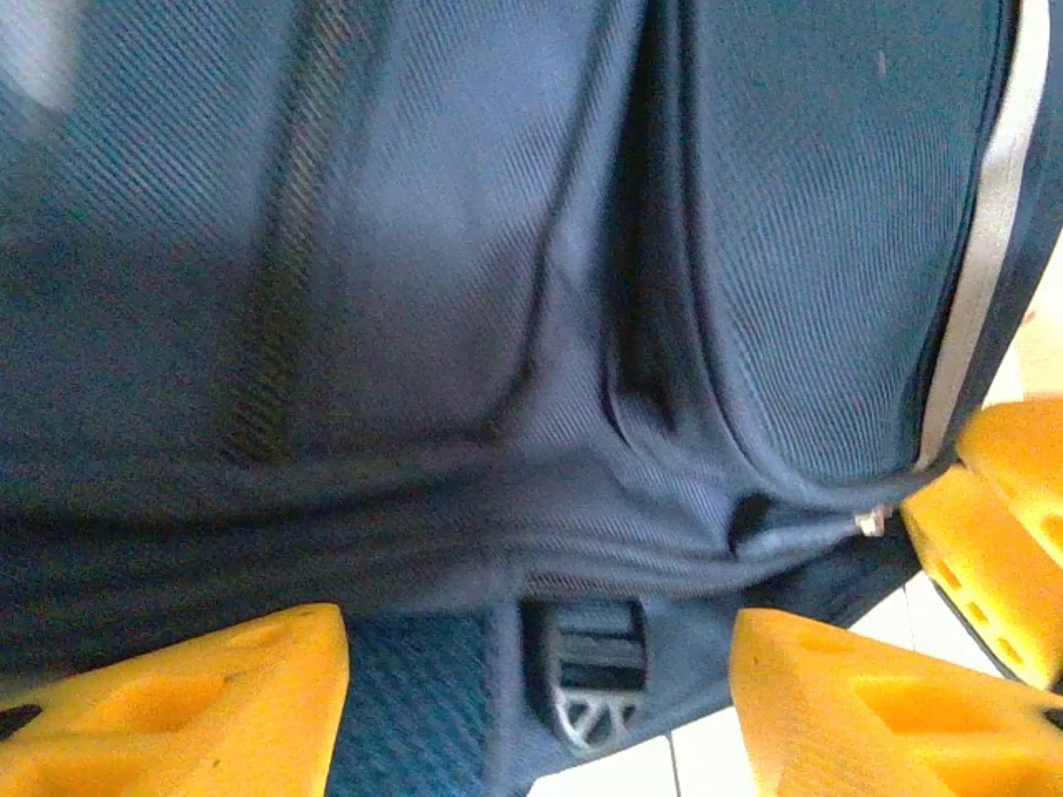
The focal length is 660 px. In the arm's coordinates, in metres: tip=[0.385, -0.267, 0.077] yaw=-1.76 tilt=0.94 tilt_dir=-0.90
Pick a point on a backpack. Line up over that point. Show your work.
Backpack: pixel (519, 248)
Spot straight below the gripper: (458, 627)
Gap right in the image ≈ -0.003 m
Gap up in the image ≈ 0.059 m
Image right, in the arm's axes = (cos(yaw), sin(yaw)) = (cos(-1.76), sin(-1.76)) = (-0.188, -0.982)
Image up, in the arm's axes = (-sin(yaw), cos(yaw)) = (0.982, -0.188)
Move = gap right * image right + gap up * image up = -0.003 * (-0.188, -0.982) + 0.059 * (0.982, -0.188) = (0.059, -0.008) m
Target = tip + move = (0.385, -0.267) + (0.059, -0.008) = (0.444, -0.275) m
Distance to move = sqrt(0.059^2 + (-0.008)^2) = 0.060 m
Lined up already (within 0.02 m)? 0.060 >= 0.02, so no
